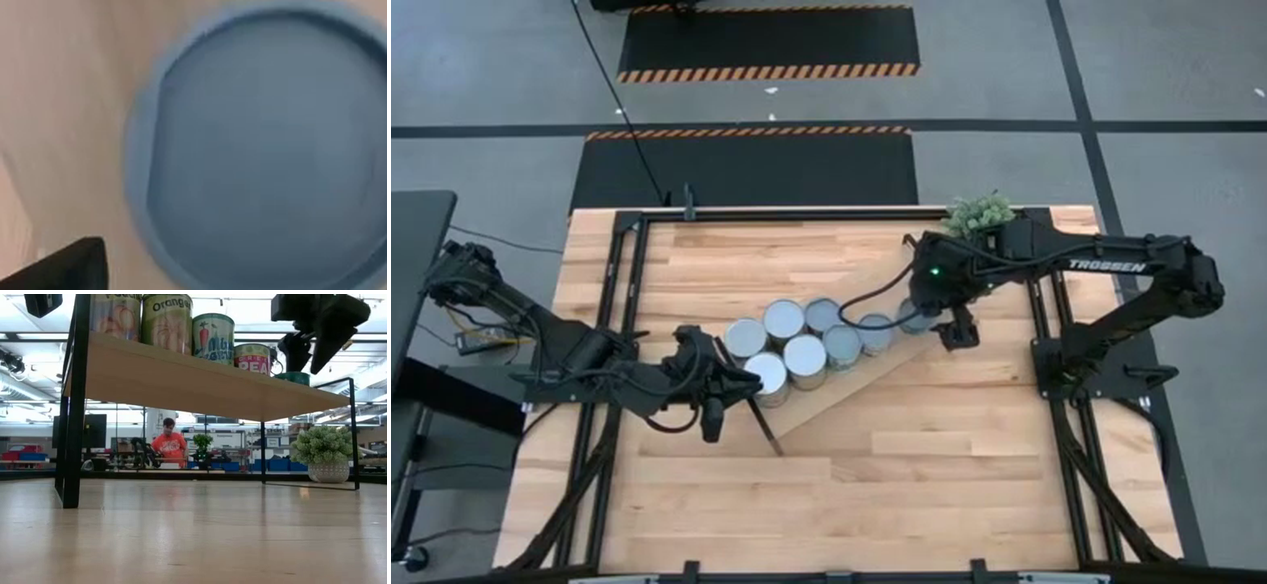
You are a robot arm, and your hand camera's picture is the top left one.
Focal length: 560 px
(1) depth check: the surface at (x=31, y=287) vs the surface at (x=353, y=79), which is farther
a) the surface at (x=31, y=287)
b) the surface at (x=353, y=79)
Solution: b) the surface at (x=353, y=79)
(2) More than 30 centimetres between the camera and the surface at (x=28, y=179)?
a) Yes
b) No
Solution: b) No
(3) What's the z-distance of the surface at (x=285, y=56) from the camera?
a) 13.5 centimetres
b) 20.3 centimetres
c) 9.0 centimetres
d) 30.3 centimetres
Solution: a) 13.5 centimetres
